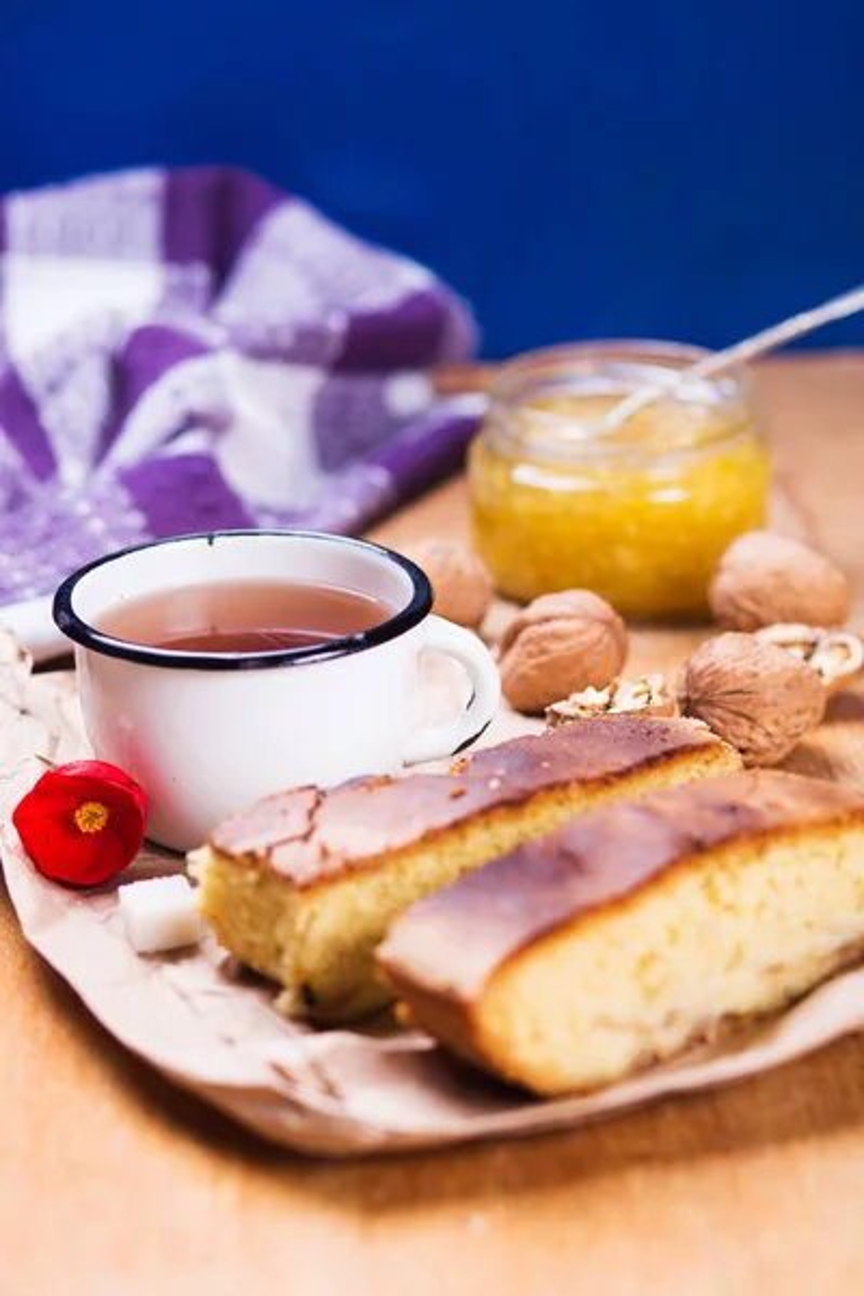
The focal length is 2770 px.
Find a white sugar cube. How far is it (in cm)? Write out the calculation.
Position in the image: (160, 914)
Edges: (119, 891), (199, 936)
Size in pixels = √((199 - 119)² + (936 - 891)²) = 92 px
True size ≈ 1.9 cm
Distance from the camera = focal length · true size / size in pixels = 2770 · 1.9 / 92 = 57.2 cm
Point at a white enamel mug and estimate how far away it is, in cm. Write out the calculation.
Position in the image: (262, 696)
Edges: (81, 683), (495, 670)
Size in pixels = √((495 - 81)² + (683 - 670)²) = 414 px
True size ≈ 9.3 cm
Distance from the camera = focal length · true size / size in pixels = 2770 · 9.3 / 414 = 62.2 cm
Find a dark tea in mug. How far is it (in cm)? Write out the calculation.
Position in the image: (245, 616)
Edges: (98, 625), (394, 610)
Size in pixels = √((394 - 98)² + (625 - 610)²) = 296 px
True size ≈ 7.1 cm
Distance from the camera = focal length · true size / size in pixels = 2770 · 7.1 / 296 = 66.4 cm
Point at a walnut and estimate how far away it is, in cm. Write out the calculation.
Position in the image: (752, 696)
Edges: (685, 664), (815, 724)
Size in pixels = √((815 - 685)² + (724 - 664)²) = 143 px
True size ≈ 3.6 cm
Distance from the camera = focal length · true size / size in pixels = 2770 · 3.6 / 143 = 69.7 cm
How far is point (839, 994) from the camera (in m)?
0.562
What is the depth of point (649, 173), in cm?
109.5
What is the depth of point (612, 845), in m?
0.558
